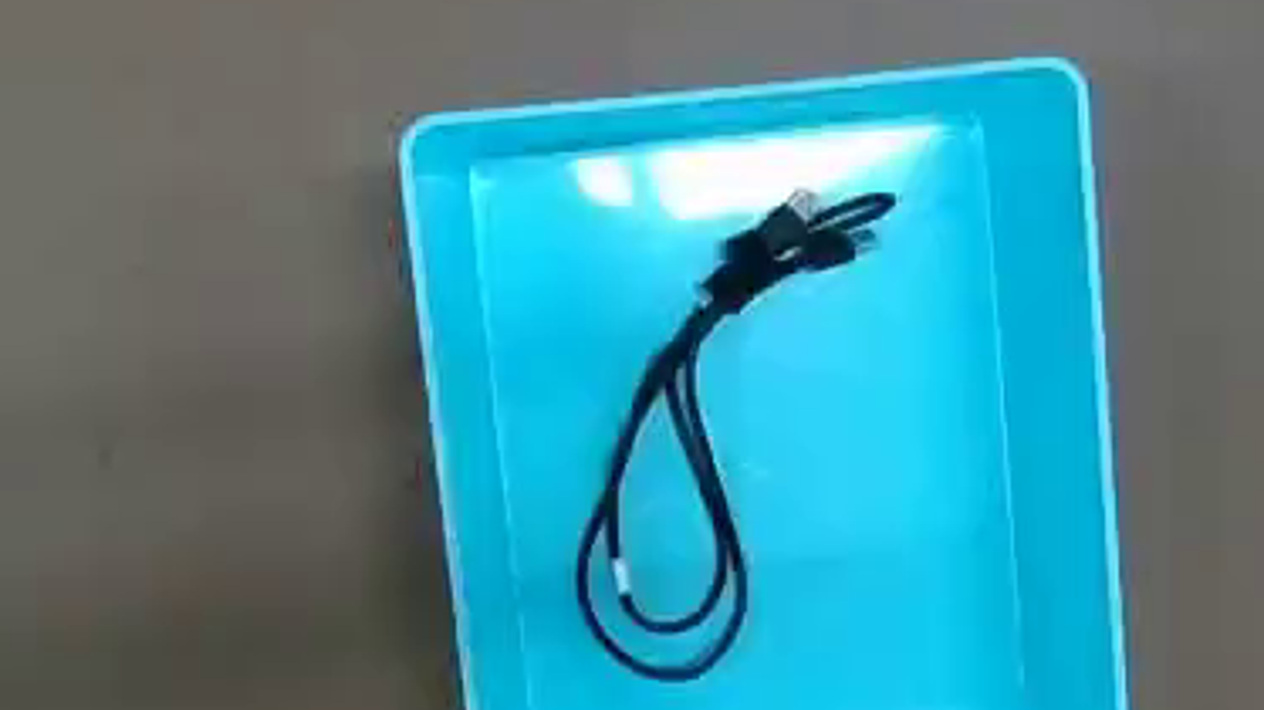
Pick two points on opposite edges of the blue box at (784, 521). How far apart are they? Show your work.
Real size ≈ 24.8 cm
Edges: (451, 553), (1110, 491)
Size in pixels = √((1110 - 451)² + (553 - 491)²) = 662 px
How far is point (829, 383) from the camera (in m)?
0.565
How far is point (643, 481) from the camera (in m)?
0.565
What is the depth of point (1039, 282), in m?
0.518
